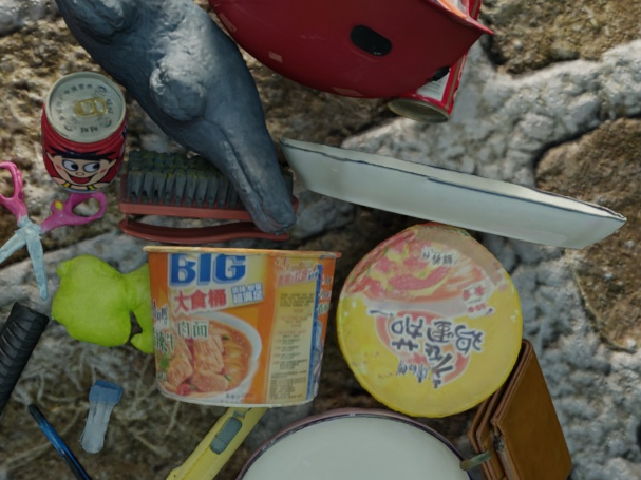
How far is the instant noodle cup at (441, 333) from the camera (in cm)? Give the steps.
Edges: (431, 223), (432, 418)
Actual size parallel to the image plane ≈ 15.3 cm
Apparent size = √((432 − 431)² + (418 − 223)²) = 195 px
Focal length ≈ 970 px
Depth = focal length × actual size ÷ apparent size = 970 × 15.3 ÷ 195 = 76.1 cm
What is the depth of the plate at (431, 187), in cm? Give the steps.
Edges: (287, 161), (617, 231)
Actual size parallel to the image plane ≈ 26.1 cm
Apparent size = √((617 − 287)² + (231 − 161)²) = 337 px
Depth = focal length × actual size ÷ apparent size = 970 × 26.1 ÷ 337 = 75.1 cm
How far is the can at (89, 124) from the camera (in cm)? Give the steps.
Edges: (84, 71), (84, 192)
Actual size parallel to the image plane ≈ 9.5 cm
Apparent size = 192 − 71 = 121 px
Depth = focal length × actual size ÷ apparent size = 970 × 9.5 ÷ 121 = 76.2 cm
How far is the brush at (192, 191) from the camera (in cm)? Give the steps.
Edges: (121, 220), (286, 238)
Actual size parallel to the image plane ≈ 13.4 cm
Apparent size = √((286 − 121)² + (238 − 220)²) = 166 px
Depth = focal length × actual size ÷ apparent size = 970 × 13.4 ÷ 166 = 78.3 cm
